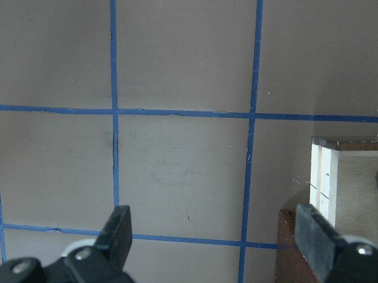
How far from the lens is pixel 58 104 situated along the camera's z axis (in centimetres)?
49.3

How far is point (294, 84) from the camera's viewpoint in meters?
0.45

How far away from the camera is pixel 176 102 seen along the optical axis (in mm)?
474

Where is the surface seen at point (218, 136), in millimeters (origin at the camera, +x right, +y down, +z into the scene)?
(42, -6, 477)

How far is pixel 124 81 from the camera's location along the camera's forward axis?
47.5 centimetres

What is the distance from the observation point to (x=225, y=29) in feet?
1.46

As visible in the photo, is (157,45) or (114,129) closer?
(157,45)

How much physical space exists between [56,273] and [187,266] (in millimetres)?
470

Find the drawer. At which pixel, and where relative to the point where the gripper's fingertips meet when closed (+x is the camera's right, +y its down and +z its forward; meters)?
(348, 176), offset (0.185, 0.007, 0.189)

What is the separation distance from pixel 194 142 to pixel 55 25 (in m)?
0.31

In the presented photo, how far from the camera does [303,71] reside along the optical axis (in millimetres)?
447

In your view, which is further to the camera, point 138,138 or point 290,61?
point 138,138

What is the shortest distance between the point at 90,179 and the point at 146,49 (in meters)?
0.26

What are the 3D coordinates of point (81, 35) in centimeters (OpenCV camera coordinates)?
(-19.1, -18.0, 46.9)

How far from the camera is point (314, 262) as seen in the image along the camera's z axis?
0.394 ft

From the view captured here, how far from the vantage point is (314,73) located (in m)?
0.45

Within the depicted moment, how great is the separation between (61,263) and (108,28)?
445 mm

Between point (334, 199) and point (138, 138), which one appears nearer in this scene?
point (334, 199)
